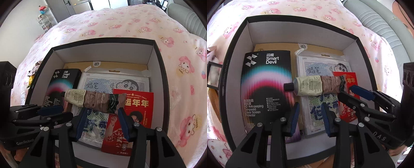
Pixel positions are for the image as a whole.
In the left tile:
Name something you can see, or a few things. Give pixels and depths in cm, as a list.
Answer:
- pink bedspread (129,22): 37.0 cm

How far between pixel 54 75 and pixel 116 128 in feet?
0.769

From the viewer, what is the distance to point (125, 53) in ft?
0.595

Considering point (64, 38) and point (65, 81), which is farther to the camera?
point (64, 38)

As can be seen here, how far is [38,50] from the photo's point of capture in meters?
0.503

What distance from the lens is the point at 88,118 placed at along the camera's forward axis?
162 millimetres

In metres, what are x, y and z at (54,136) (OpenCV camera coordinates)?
(-0.048, 0.048, 0.058)

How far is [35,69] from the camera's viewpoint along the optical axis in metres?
0.285

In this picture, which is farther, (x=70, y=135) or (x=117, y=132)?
(x=117, y=132)

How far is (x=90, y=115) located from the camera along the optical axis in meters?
0.162

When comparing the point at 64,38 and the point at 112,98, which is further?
the point at 64,38

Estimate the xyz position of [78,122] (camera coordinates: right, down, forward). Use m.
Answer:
(-0.026, 0.038, 0.079)

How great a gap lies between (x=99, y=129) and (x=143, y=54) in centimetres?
20.0

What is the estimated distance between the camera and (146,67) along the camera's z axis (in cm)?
19.3

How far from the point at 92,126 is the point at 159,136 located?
0.131m

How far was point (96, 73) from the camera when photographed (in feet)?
0.656

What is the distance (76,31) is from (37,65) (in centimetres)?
35.5

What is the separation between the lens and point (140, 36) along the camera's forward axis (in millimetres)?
279
